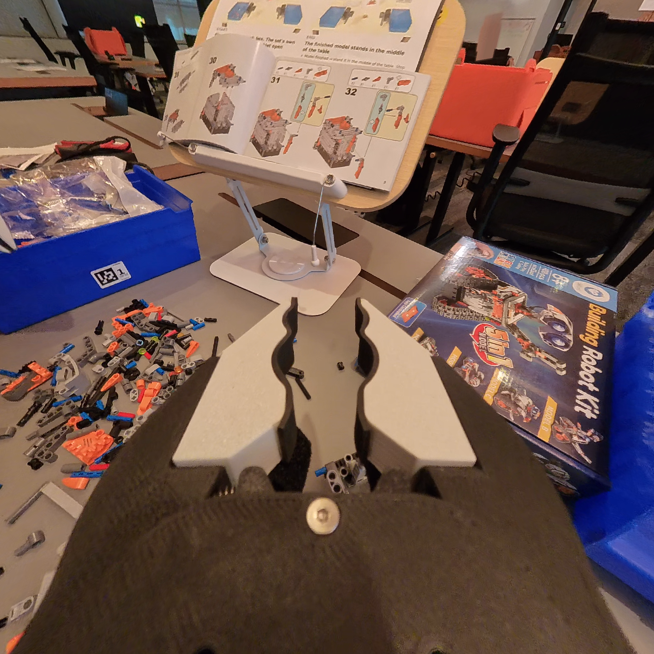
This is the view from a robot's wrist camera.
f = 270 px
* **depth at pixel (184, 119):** 13.9 in
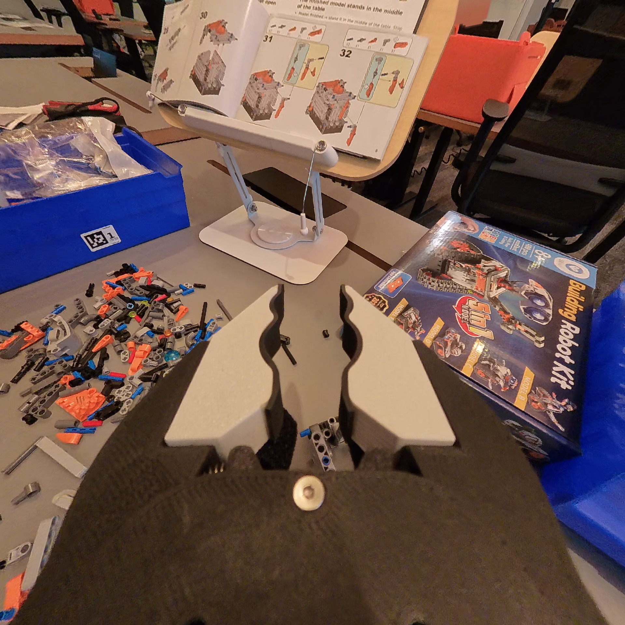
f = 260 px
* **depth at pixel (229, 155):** 15.3 in
